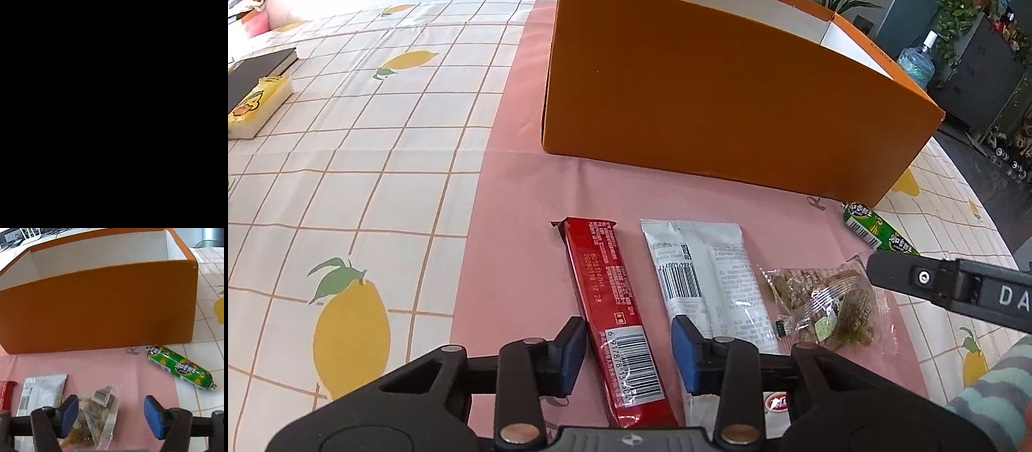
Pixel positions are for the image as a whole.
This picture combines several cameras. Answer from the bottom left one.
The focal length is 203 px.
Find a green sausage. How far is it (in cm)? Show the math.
Location: (179, 368)
Edge pixels: (176, 376), (186, 358)
Apparent span = √((186 - 176)² + (376 - 358)²) = 21 px
True span ≈ 2.3 cm
Distance from the camera = focal length · true span / apparent span = 203 · 2.3 / 21 = 22.2 cm
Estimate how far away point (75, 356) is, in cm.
27.9
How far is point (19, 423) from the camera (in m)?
0.084
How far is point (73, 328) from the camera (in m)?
0.257
